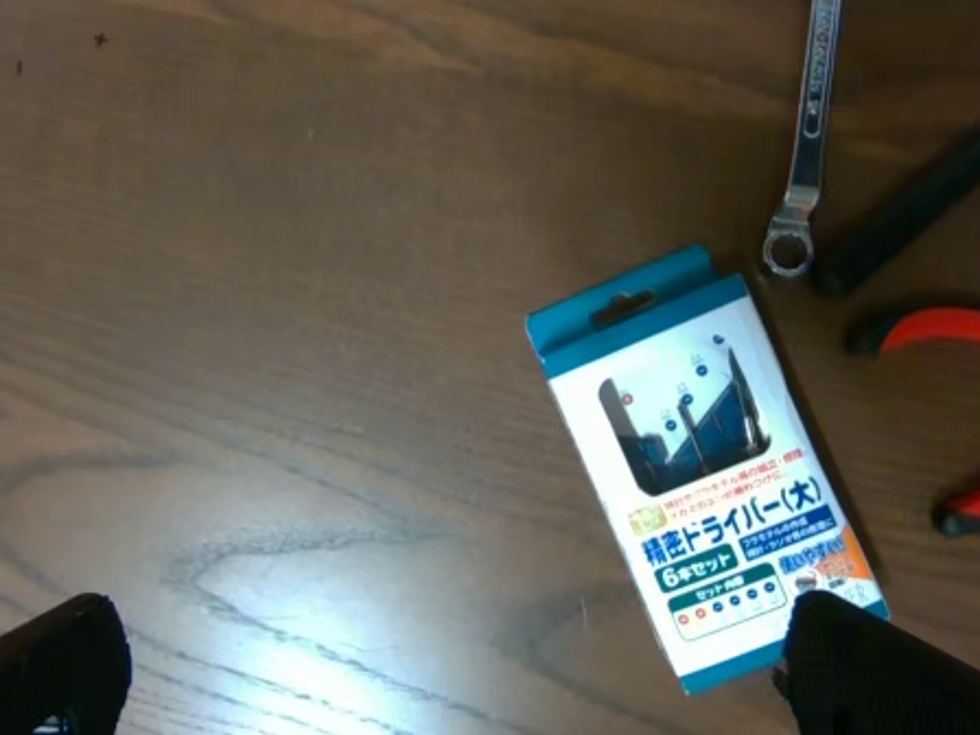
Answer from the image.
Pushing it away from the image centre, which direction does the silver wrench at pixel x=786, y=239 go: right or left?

Right

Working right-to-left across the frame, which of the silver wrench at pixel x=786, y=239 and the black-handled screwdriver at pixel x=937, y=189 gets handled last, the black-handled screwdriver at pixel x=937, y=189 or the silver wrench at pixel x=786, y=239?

The silver wrench

